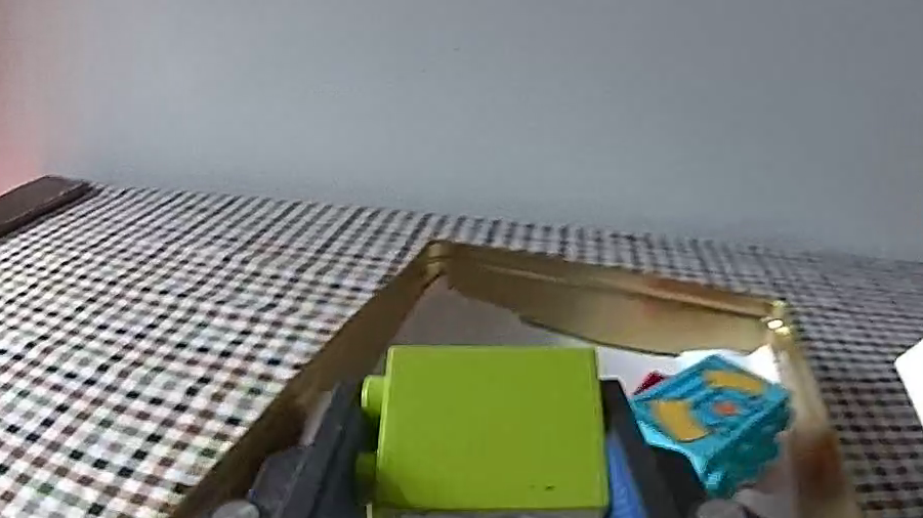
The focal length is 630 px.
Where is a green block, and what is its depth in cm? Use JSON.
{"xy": [492, 437], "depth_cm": 9.9}
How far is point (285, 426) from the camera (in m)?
0.199
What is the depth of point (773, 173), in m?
0.490
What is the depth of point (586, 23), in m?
0.462
